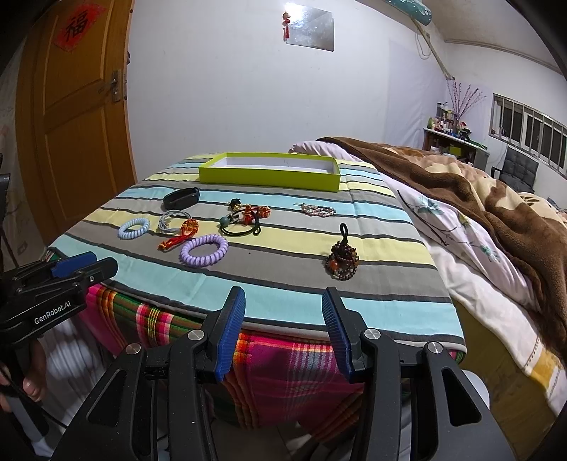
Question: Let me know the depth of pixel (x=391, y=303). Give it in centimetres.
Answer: 17.2 cm or so.

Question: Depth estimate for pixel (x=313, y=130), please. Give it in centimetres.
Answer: 151.8 cm or so.

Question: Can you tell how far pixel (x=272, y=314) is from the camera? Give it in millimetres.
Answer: 163 mm or so.

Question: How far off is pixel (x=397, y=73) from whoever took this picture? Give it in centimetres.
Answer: Somewhere near 141.7 cm.

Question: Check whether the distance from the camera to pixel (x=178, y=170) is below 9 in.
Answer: Nope.

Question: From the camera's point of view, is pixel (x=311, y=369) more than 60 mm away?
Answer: Yep.

